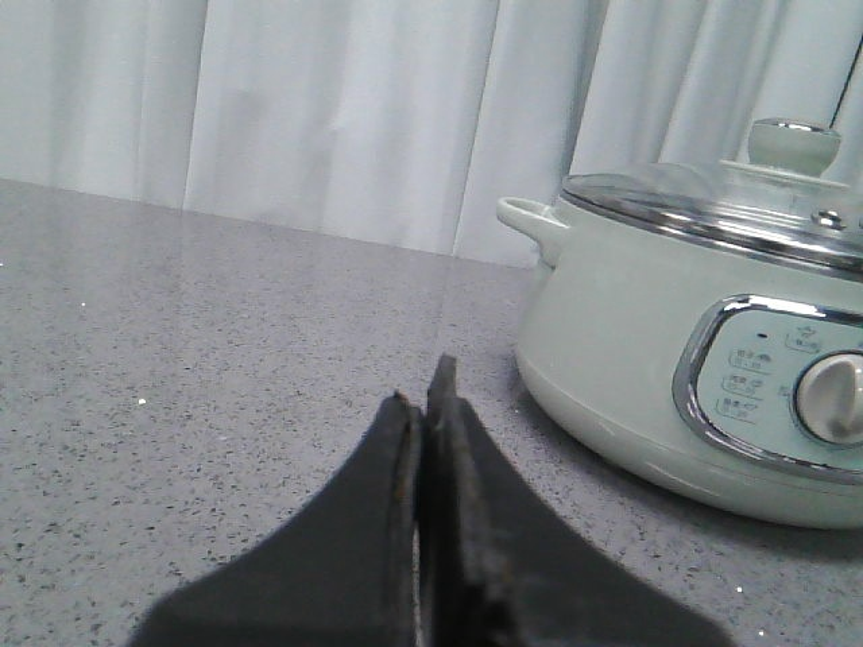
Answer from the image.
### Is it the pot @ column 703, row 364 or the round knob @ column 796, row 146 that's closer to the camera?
The pot

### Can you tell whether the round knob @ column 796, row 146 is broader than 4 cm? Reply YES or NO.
NO

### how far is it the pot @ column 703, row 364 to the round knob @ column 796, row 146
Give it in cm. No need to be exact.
Roughly 15 cm

